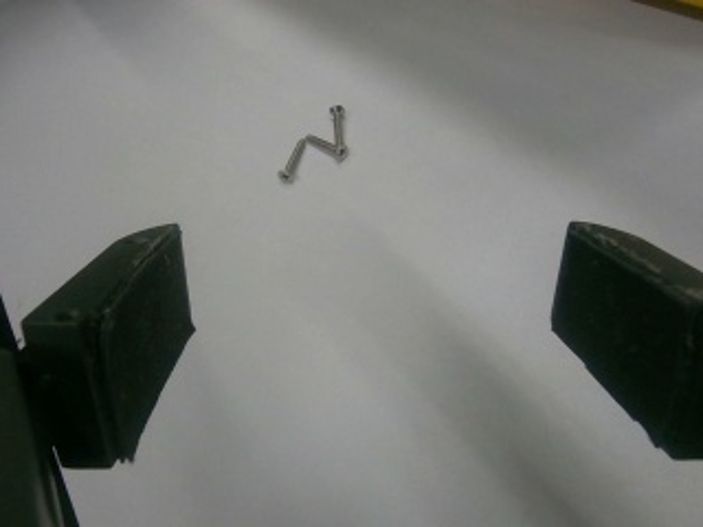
the point at (677,306) depth estimate (centimeters)	7
the point at (688,486) depth from viewpoint (centimeters)	12
the point at (284,345) distance to camera (centimeters)	17
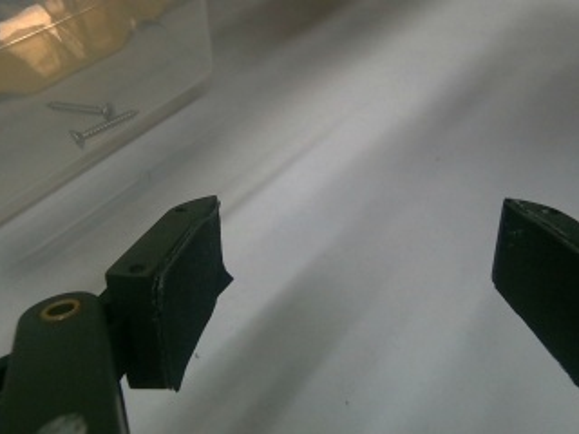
the point at (346,219) depth estimate (centimeters)	16
the point at (198,246) depth from viewpoint (centimeters)	8
the point at (254,407) distance to camera (centimeters)	13
